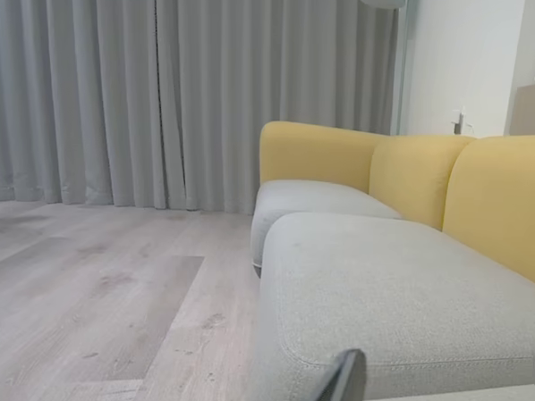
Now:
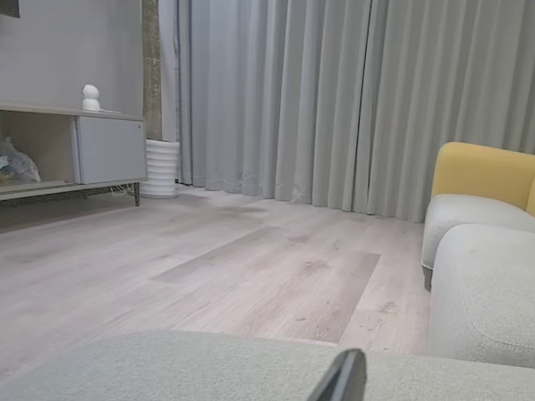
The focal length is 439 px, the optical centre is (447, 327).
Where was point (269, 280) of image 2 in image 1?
[48, 309]
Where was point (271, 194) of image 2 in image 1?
[56, 197]
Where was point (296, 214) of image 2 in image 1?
[91, 219]
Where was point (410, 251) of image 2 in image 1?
[242, 248]
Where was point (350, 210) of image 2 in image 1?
[165, 207]
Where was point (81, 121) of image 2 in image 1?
out of view
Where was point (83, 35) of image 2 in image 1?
out of view
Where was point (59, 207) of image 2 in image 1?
out of view
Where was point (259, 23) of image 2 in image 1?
out of view
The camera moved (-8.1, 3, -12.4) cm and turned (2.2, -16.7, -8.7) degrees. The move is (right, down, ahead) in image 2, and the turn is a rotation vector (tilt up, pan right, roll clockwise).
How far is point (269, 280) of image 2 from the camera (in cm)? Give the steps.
In image 1: (48, 309)
Lens distortion: too large to triangulate
Depth ≈ 169.2 cm
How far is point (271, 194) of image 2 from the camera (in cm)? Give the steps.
In image 1: (56, 197)
Lens distortion: too large to triangulate
Depth ≈ 352.7 cm
